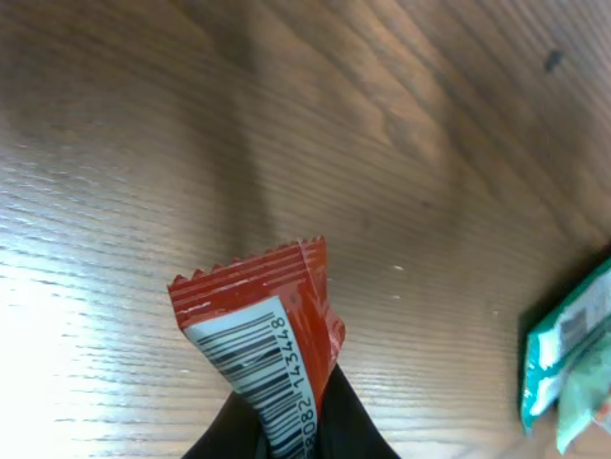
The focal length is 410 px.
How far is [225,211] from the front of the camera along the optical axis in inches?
6.07

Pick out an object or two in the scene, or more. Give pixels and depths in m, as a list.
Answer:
- white barcode panel (264, 351): 0.061 m

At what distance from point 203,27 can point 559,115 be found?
0.219 meters

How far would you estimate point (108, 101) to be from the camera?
0.400 ft

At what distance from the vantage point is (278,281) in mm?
65

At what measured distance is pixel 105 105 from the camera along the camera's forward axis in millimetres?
122

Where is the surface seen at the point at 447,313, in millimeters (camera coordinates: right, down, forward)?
(87, 51, 254)

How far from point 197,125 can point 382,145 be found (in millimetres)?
83

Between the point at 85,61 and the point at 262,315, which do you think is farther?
the point at 85,61

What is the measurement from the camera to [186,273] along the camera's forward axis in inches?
6.09

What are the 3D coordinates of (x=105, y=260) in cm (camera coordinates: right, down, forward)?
(-6.7, 1.0, 13.7)

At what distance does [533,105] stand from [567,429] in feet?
1.058

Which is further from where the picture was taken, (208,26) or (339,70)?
(339,70)

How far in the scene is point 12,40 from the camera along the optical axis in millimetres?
106

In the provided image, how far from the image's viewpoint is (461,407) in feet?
1.006

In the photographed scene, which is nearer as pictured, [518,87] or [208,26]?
[208,26]

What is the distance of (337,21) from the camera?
0.499 feet

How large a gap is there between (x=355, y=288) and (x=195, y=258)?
8.5 cm
